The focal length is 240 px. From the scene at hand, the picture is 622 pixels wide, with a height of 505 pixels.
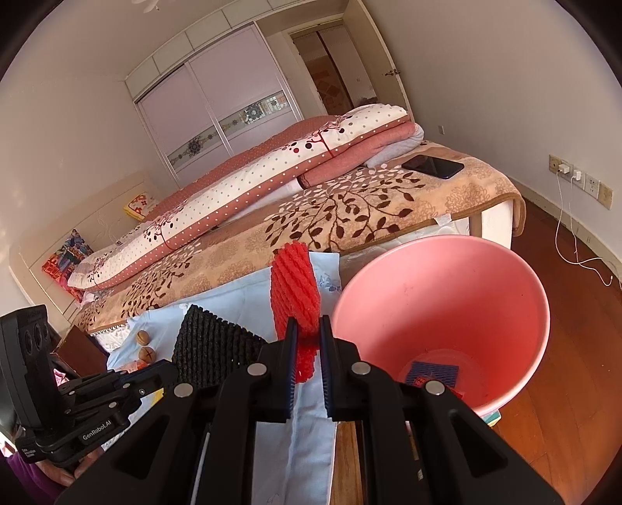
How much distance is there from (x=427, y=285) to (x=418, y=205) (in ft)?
0.56

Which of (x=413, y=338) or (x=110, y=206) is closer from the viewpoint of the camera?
(x=413, y=338)

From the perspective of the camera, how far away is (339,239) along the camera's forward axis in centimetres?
43.4

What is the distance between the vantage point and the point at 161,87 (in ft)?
6.04

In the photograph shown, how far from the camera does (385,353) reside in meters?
0.33

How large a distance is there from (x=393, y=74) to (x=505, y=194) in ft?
7.64

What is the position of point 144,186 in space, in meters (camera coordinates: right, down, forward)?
(-1.682, -0.796, 1.943)

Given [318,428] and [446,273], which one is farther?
[446,273]

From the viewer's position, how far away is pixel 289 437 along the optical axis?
0.17m

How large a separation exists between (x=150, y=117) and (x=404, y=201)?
3.18 meters

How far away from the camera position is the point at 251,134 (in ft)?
7.51

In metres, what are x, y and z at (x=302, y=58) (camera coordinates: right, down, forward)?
(-0.086, -2.814, 2.381)

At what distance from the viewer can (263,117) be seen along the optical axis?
2187mm

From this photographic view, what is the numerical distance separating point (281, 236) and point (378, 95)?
3.17 meters

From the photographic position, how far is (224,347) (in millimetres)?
162

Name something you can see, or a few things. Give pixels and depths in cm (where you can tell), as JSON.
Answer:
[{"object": "blue-and-red packet", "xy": [434, 375]}, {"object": "cable", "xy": [559, 188]}, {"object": "black sleeve", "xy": [212, 349], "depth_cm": 16.3}, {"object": "wooden floor", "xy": [563, 349]}, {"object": "red foam net sleeve", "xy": [294, 291]}]

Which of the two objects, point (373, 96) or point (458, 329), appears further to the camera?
point (373, 96)

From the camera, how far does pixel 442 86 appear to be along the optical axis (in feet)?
4.07
